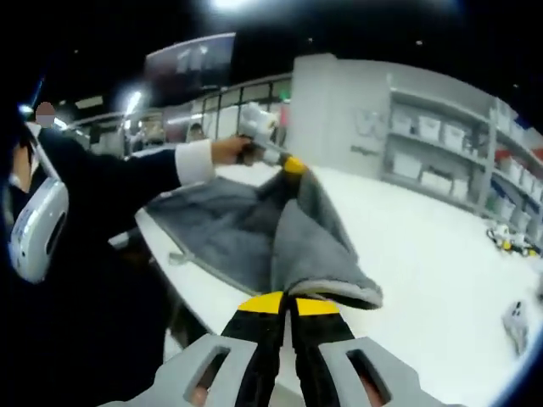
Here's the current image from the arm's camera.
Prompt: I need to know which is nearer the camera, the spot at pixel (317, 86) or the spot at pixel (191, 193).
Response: the spot at pixel (191, 193)

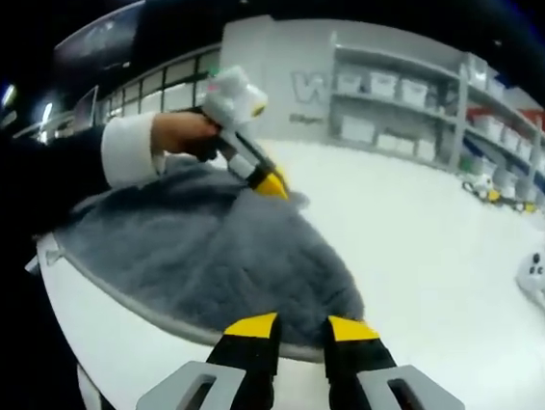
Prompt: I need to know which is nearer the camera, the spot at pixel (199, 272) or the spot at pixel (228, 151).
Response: the spot at pixel (199, 272)

